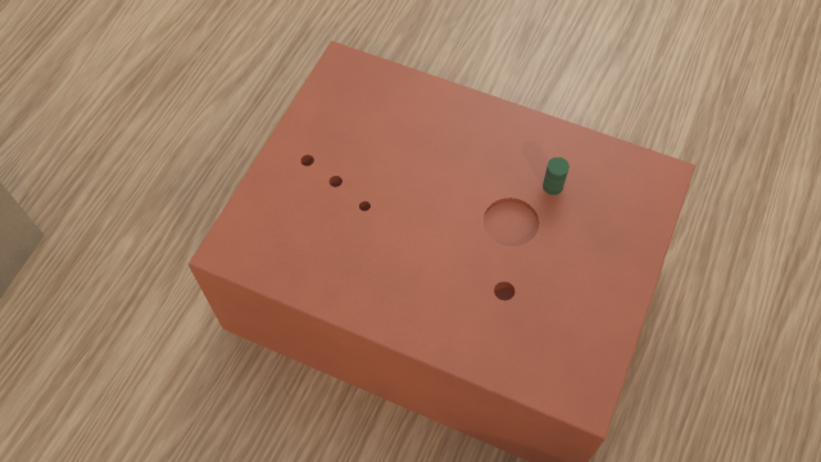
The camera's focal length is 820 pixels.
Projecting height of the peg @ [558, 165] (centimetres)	1.5 centimetres
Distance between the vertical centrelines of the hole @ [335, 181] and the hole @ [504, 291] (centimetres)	8.1 centimetres
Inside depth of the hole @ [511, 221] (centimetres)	0.3 centimetres
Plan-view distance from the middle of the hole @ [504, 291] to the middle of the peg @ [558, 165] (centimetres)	5.1 centimetres
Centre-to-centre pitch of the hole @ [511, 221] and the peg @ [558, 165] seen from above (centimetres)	2.4 centimetres
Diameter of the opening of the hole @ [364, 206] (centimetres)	0.5 centimetres
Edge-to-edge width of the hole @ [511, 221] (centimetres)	2.2 centimetres
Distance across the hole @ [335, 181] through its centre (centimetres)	0.5 centimetres
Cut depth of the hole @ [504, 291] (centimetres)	0.6 centimetres
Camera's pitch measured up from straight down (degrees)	29 deg
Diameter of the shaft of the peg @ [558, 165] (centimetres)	0.8 centimetres
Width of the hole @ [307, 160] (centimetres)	0.6 centimetres
